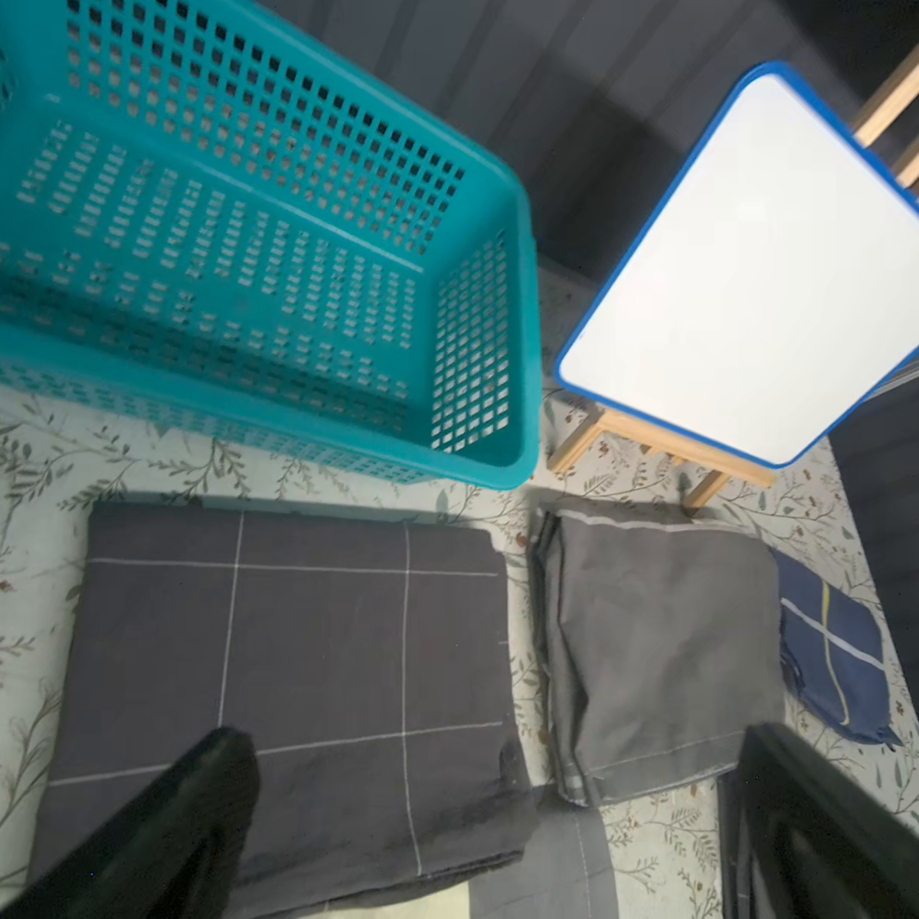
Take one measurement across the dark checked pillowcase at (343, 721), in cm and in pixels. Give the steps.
Physical span: about 23.9 cm
Edges: (64, 699), (516, 736)
Span in the image = sqrt((516 - 64)^2 + (736 - 699)^2) = 454 px
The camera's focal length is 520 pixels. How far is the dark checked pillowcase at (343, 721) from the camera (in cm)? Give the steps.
Depth = focal length * physical span / span in the image = 520 * 23.9 / 454 = 27.4 cm
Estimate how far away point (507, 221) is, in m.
0.396
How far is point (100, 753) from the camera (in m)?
0.223
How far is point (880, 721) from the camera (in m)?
0.560
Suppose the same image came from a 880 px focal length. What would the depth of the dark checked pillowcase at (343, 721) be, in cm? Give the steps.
Depth = focal length * physical span / span in the image = 880 * 23.9 / 454 = 46.3 cm
